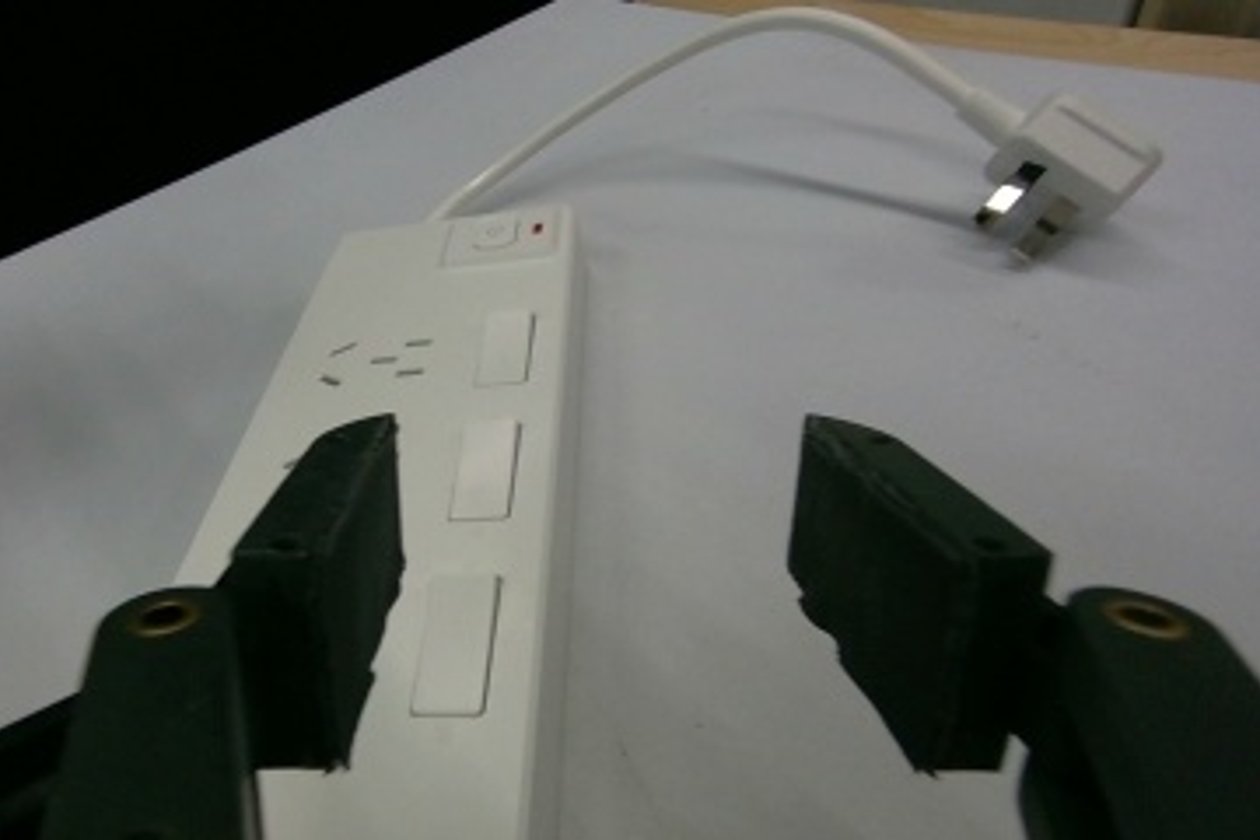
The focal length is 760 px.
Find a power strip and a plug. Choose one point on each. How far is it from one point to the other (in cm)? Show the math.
Power strip: pixel (435, 334), depth ≈ 21.6 cm
Plug: pixel (1069, 166), depth ≈ 20.8 cm
Offset in the image plane ≈ 18.1 cm
Depth offset = 21.6 - 20.8 = 0.8 cm
Distance = sqrt(offset in the image plane^2 + depth offset^2) = sqrt(18.1^2 + 0.8^2) = 18.1 cm
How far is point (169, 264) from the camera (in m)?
0.335
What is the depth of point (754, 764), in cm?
14.0
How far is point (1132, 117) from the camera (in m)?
0.273
